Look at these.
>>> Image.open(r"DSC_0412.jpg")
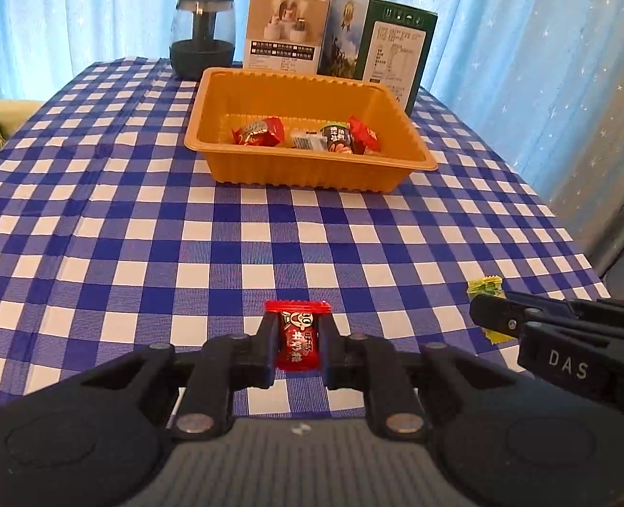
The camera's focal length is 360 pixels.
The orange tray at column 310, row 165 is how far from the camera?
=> 14.5 in
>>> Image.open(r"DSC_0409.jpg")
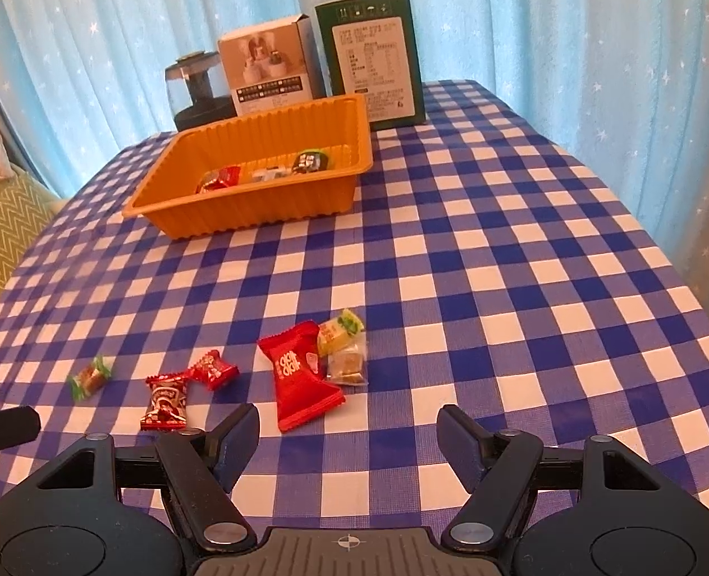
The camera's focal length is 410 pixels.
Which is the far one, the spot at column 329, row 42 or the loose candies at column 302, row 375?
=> the spot at column 329, row 42
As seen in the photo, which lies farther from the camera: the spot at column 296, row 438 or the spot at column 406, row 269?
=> the spot at column 406, row 269
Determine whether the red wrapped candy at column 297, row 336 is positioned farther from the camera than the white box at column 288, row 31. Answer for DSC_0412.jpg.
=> no
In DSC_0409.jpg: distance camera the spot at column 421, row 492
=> 8.3 in
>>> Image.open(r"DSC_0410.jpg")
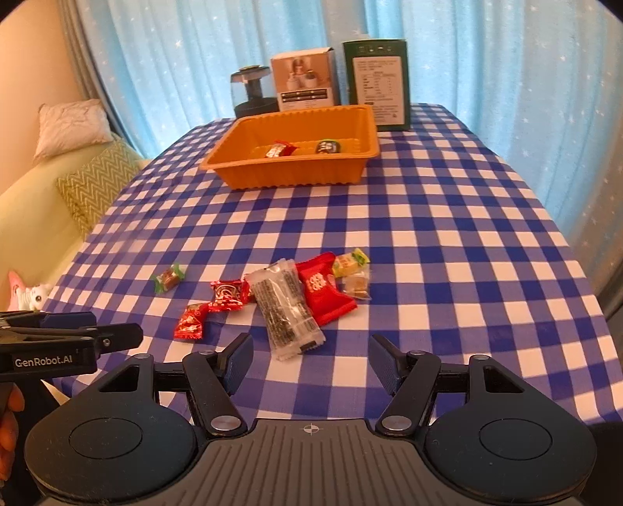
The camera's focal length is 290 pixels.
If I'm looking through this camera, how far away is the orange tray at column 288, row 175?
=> 16.7 in
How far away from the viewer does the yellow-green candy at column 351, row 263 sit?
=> 11.8 in
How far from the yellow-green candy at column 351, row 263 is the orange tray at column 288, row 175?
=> 7.9 in
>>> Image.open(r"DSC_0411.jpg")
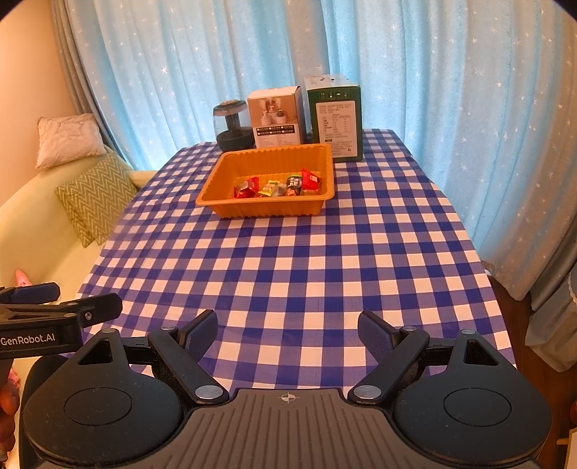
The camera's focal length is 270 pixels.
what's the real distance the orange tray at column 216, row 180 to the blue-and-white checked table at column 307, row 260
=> 11.7 in
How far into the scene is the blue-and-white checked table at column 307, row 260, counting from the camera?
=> 17.9 in
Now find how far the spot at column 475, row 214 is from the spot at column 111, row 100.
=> 76.1 in
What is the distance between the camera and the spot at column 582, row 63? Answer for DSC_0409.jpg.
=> 27.5 in
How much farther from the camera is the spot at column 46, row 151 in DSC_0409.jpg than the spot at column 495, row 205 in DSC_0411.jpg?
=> 12.6 in
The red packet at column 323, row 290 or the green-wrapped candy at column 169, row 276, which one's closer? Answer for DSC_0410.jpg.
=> the red packet
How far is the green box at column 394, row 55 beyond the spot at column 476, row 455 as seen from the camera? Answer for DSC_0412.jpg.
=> 17.9 in
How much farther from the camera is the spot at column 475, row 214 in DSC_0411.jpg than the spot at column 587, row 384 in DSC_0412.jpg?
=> 31.9 in
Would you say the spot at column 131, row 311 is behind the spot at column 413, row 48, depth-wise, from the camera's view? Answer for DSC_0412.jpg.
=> no
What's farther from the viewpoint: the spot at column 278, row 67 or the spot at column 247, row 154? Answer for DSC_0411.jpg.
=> the spot at column 278, row 67
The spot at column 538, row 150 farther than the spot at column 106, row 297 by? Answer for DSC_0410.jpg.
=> 12.4 in
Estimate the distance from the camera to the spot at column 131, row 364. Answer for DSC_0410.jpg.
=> 2.9 in
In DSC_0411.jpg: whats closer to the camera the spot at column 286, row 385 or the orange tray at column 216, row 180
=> the spot at column 286, row 385
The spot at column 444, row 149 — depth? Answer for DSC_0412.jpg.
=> 21.1 in
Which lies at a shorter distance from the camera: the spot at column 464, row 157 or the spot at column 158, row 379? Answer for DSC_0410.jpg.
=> the spot at column 158, row 379
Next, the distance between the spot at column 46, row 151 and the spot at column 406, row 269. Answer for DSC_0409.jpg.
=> 60.5 in
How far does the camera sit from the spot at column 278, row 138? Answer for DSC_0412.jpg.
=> 16.3 in
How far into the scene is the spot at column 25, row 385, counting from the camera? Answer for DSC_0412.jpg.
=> 7.4 in
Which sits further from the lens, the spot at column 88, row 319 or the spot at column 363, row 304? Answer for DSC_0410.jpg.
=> the spot at column 363, row 304
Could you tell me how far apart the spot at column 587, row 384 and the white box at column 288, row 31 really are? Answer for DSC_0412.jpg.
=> 24.3 in
